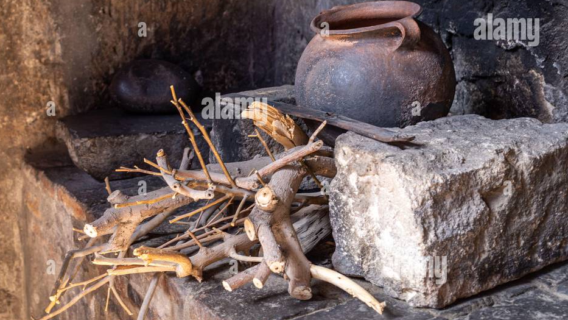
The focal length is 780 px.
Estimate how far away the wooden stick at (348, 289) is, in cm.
211.5
